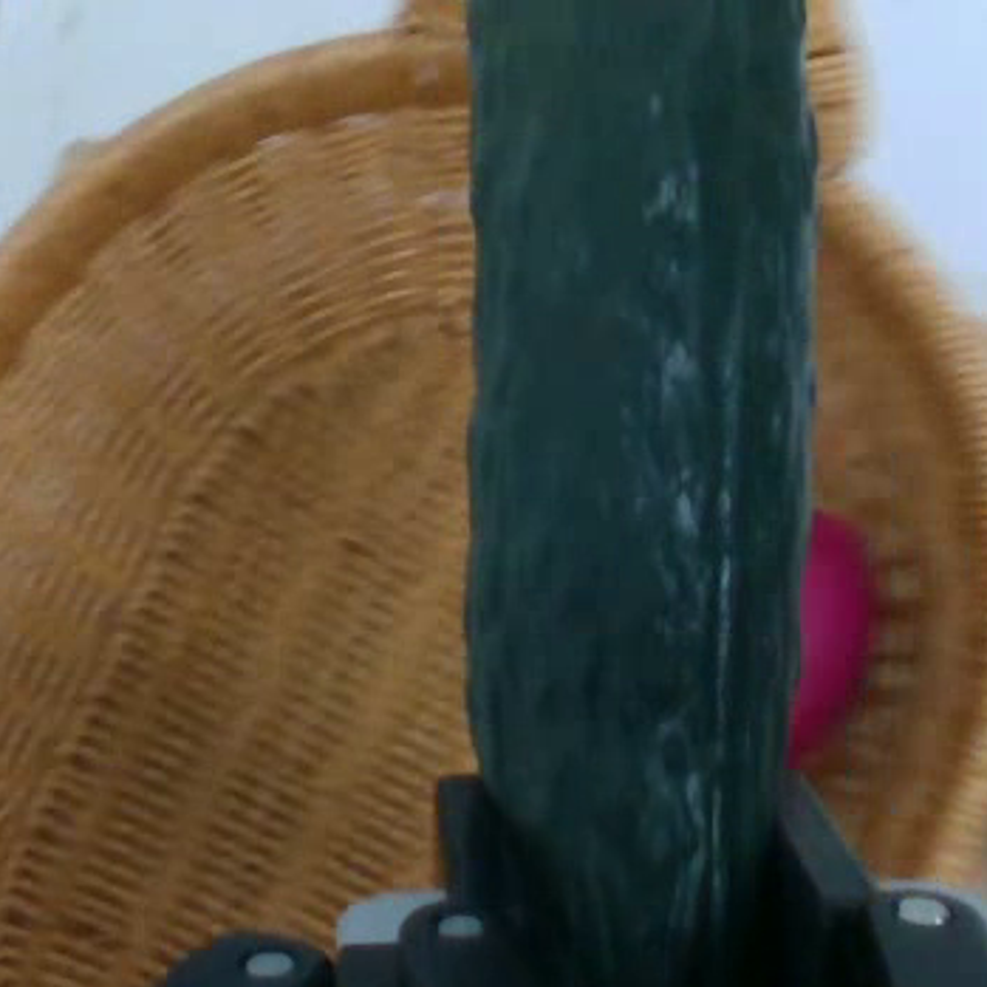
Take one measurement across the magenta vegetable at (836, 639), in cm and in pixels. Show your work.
True span ≈ 5.2 cm
Edges: (828, 744), (846, 525)
Span in pixels = √((846 − 828)² + (744 − 525)²) = 220 px
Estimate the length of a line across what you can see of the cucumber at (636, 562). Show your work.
True span ≈ 3.3 cm
Edges: (471, 561), (801, 563)
Span in pixels = √((801 − 471)² + (563 − 561)²) = 330 px
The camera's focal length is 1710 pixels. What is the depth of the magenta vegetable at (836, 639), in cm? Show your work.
Distance from the camera = focal length × true span ÷ span in pixels = 1710 × 5.2 ÷ 220 = 40.4 cm
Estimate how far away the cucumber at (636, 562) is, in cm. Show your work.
Distance from the camera = focal length × true span ÷ span in pixels = 1710 × 3.3 ÷ 330 = 17.1 cm
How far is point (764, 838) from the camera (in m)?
0.17
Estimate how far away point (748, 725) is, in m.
0.17
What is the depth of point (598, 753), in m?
0.17
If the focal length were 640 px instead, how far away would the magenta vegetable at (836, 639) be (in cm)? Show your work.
Distance from the camera = focal length × true span ÷ span in pixels = 640 × 5.2 ÷ 220 = 15.1 cm
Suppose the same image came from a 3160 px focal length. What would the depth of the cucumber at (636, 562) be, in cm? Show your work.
Distance from the camera = focal length × true span ÷ span in pixels = 3160 × 3.3 ÷ 330 = 31.6 cm
